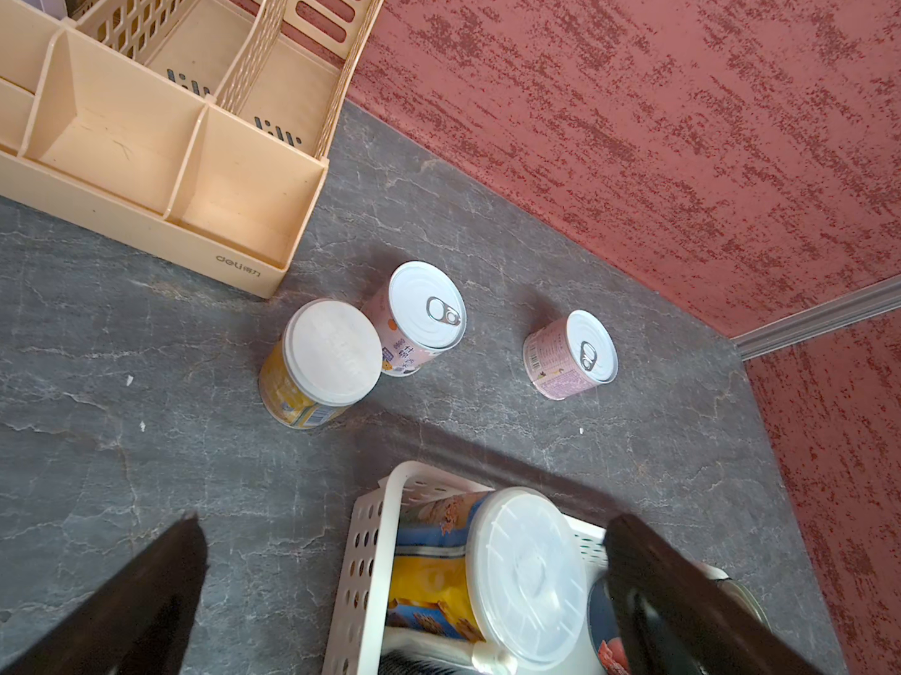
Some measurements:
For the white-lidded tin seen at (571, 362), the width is 0.096 meters.
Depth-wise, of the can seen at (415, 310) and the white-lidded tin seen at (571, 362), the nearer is the can.
